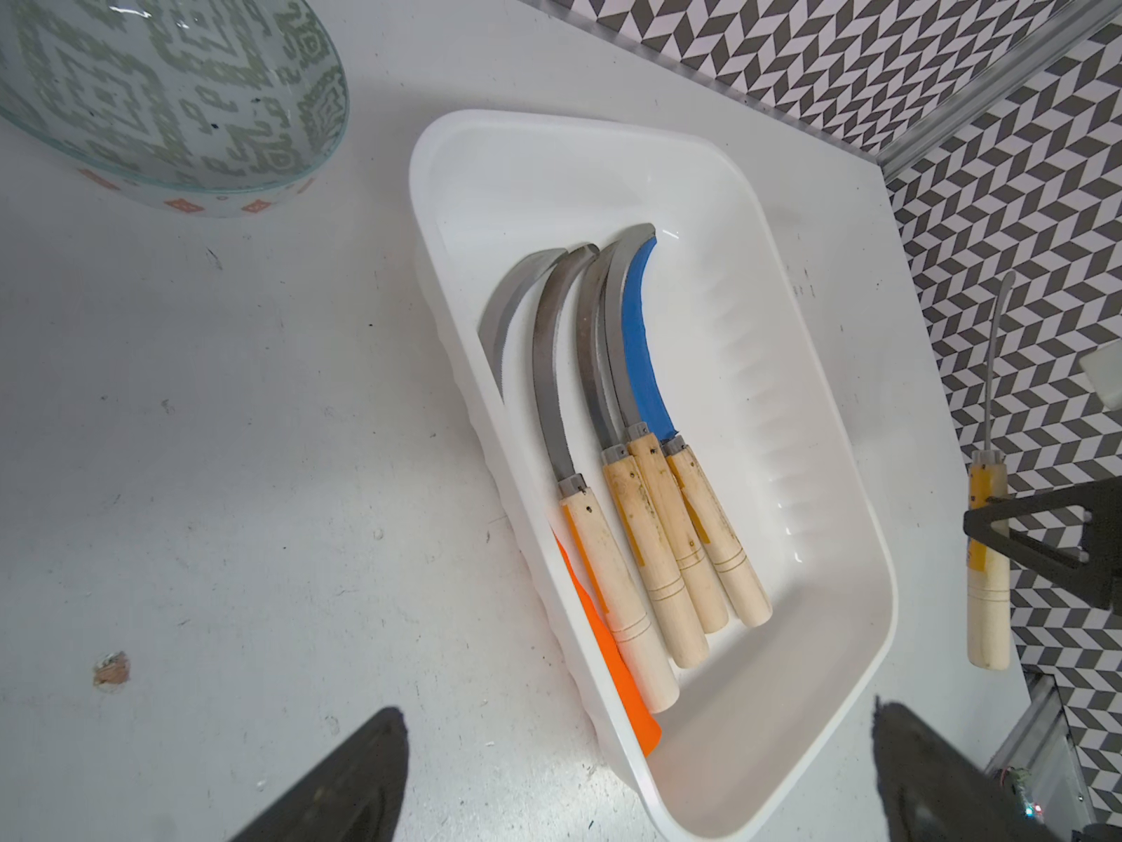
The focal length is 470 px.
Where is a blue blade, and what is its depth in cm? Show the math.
Pixel: (631, 308)
Edge pixels: (635, 255), (655, 434)
Apparent span = √((655 − 635)² + (434 − 255)²) = 180 px
True span ≈ 12.9 cm
Depth = focal length × true span ÷ apparent span = 470 × 12.9 ÷ 180 = 33.7 cm
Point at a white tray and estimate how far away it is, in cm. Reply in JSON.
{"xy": [519, 182], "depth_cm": 28.6}
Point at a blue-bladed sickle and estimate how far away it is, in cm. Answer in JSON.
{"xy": [715, 530], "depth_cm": 33.3}
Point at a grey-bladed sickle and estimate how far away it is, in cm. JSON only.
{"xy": [529, 270], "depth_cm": 31.2}
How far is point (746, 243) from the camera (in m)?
0.37
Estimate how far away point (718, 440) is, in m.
0.38
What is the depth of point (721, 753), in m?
0.27
